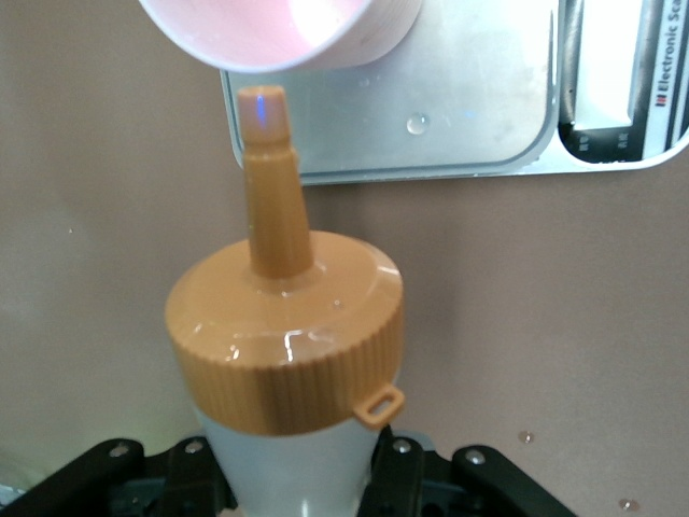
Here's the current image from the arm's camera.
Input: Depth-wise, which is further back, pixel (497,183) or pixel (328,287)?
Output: Pixel (497,183)
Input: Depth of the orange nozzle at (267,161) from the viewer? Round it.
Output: ~3 inches
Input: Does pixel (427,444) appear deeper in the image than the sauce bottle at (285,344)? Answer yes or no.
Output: Yes
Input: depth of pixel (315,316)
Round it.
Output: ~3 inches
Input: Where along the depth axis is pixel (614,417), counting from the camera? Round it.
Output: ~9 inches
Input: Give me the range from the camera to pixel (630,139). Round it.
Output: ~7 inches
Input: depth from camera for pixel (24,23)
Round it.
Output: ~10 inches
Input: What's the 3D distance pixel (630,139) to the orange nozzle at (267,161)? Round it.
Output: ~7 inches
